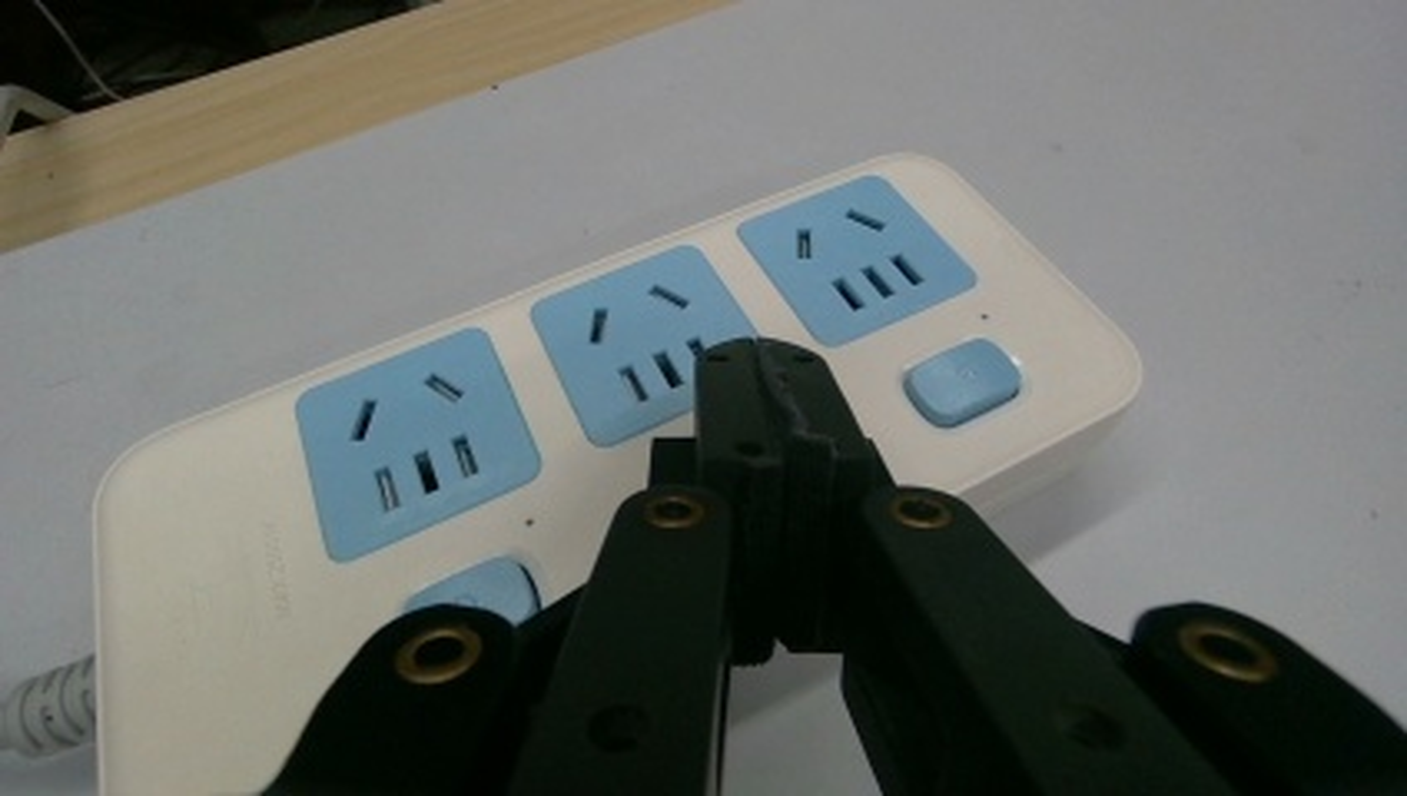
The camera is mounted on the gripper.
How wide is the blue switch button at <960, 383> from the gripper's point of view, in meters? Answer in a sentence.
Edge to edge, the blue switch button at <960, 383> spans 0.012 meters.
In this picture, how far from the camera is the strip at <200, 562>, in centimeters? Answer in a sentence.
The strip at <200, 562> has a depth from the camera of 10.6 centimeters.
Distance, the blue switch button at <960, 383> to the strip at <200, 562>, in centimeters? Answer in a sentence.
distance from the blue switch button at <960, 383> to the strip at <200, 562> is roughly 12.0 centimeters
